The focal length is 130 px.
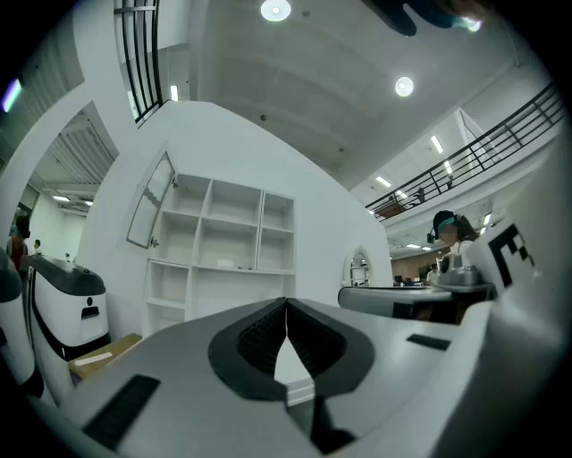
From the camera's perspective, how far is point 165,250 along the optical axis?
31.83 inches

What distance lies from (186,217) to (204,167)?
665 millimetres

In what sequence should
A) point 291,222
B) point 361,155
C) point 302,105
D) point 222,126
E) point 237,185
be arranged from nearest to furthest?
point 237,185 < point 291,222 < point 222,126 < point 302,105 < point 361,155

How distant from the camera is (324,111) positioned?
3.024 meters

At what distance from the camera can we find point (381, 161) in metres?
4.074

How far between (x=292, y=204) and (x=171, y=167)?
978 millimetres

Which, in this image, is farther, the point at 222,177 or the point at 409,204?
the point at 409,204

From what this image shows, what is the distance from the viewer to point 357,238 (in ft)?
5.658

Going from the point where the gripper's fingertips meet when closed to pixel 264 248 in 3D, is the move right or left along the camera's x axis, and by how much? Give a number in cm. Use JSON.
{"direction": "left", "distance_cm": 19.8}

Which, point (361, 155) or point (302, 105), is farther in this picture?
point (361, 155)

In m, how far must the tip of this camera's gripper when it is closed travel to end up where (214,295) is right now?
1.050

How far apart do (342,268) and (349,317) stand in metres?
1.556

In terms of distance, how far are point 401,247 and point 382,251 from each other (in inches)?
169.86

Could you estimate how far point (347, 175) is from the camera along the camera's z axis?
4878 millimetres

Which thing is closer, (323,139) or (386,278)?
(386,278)

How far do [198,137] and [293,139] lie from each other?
3.466m

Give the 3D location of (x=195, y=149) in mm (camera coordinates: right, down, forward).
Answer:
(-995, -877, 1192)

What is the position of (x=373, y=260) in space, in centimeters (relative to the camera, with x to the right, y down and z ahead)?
(121.5, 43.7, 166.1)

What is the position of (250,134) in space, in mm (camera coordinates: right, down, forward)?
(-488, -1320, 1618)

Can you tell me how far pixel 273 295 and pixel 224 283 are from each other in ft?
1.288

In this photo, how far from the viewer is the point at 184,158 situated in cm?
111.1

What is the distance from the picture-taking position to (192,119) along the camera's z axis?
1321 millimetres

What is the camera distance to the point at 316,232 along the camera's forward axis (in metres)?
1.454

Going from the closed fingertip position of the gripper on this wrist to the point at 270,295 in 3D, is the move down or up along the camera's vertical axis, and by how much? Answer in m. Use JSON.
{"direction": "down", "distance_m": 0.427}

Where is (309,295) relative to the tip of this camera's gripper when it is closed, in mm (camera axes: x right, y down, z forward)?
(215, 567, 1065)

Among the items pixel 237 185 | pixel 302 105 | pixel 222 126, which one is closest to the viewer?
pixel 237 185

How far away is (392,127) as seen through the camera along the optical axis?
2.857 m
